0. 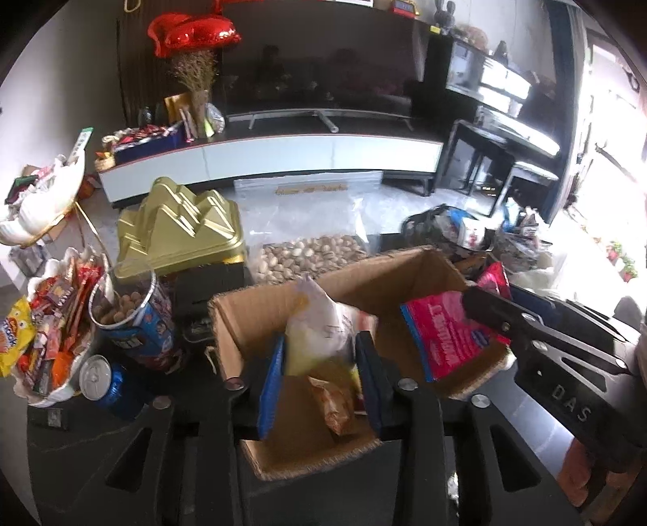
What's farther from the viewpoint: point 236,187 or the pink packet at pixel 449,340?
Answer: point 236,187
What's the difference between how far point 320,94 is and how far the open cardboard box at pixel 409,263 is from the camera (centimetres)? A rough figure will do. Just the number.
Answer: 88
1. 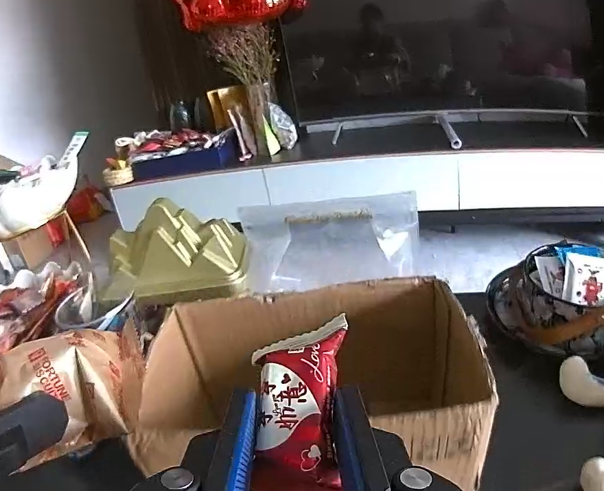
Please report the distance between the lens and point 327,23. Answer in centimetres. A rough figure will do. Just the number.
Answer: 139
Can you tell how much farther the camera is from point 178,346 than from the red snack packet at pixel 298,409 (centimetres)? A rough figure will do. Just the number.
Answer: 24
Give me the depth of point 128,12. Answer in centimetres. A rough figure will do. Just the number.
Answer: 319
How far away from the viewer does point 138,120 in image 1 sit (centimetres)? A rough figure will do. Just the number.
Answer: 344
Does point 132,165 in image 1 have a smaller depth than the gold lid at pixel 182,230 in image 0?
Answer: no
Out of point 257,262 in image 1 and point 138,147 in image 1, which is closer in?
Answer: point 257,262 in image 1
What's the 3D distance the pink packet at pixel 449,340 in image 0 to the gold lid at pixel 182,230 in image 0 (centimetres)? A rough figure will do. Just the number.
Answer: 32
